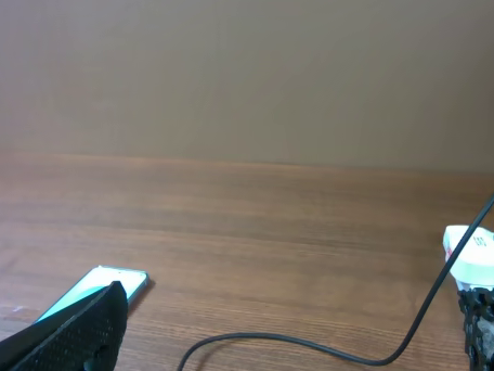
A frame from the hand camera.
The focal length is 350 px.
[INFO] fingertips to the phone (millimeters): 348
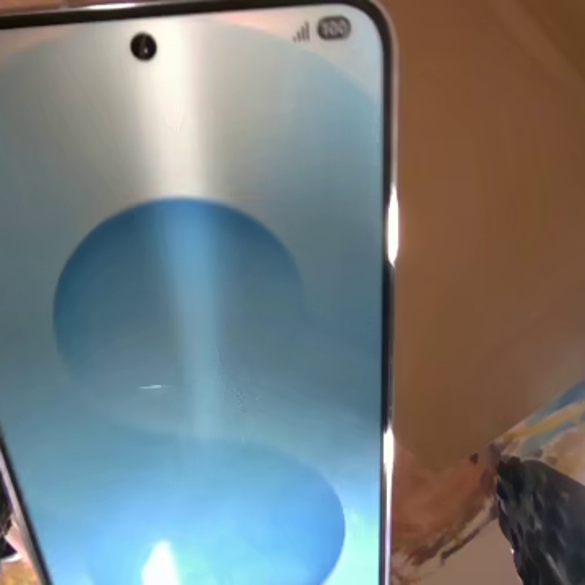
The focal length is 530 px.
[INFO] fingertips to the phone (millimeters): 61
